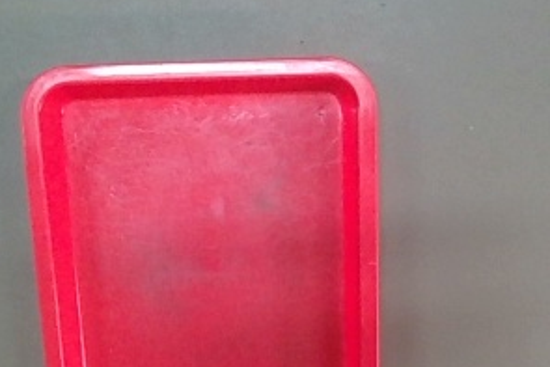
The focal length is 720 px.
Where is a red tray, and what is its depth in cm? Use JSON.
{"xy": [204, 190], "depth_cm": 57.3}
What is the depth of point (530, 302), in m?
0.602
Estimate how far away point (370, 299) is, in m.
0.568
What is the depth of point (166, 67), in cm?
53.4
